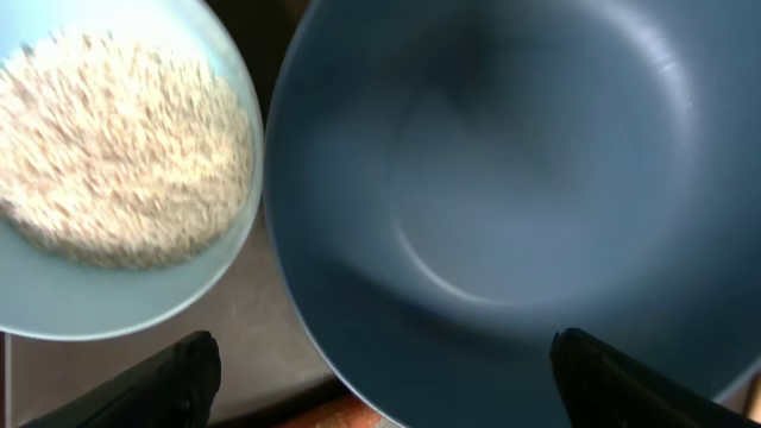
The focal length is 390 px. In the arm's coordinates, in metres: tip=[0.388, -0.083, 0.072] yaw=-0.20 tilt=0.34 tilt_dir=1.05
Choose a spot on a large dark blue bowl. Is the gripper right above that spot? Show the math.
Large dark blue bowl: at (514, 178)
Spot straight below the gripper: (363, 272)
Error right in the image ~ 0.068 m
Error up in the image ~ 0.039 m
Image right, in the arm's axes = (cos(yaw), sin(yaw)) = (cos(-0.20), sin(-0.20)) = (0.980, -0.199)
Image up, in the arm's axes = (-sin(yaw), cos(yaw)) = (0.199, 0.980)
Move = error right * image right + error up * image up = 0.068 * (0.980, -0.199) + 0.039 * (0.199, 0.980) = (0.074, 0.025) m
Target = tip + move = (0.388, -0.083) + (0.074, 0.025) = (0.462, -0.058) m
Length of the move = sqrt(0.074**2 + 0.025**2) = 0.078 m
Lined up (within 0.02 m)? 0.078 >= 0.02, so no
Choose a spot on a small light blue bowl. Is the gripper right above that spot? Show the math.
Small light blue bowl: at (67, 301)
Spot straight below the gripper: (363, 272)
Error right in the image ~ -0.105 m
Error up in the image ~ -0.002 m
Image right, in the arm's axes = (cos(yaw), sin(yaw)) = (cos(-0.20), sin(-0.20)) = (0.980, -0.199)
Image up, in the arm's axes = (-sin(yaw), cos(yaw)) = (0.199, 0.980)
Move = error right * image right + error up * image up = -0.105 * (0.980, -0.199) + (-0.002) * (0.199, 0.980) = (-0.103, 0.019) m
Target = tip + move = (0.388, -0.083) + (-0.103, 0.019) = (0.285, -0.064) m
Length of the move = sqrt((-0.103)**2 + 0.019**2) = 0.105 m
Lined up (within 0.02 m)? 0.105 >= 0.02, so no
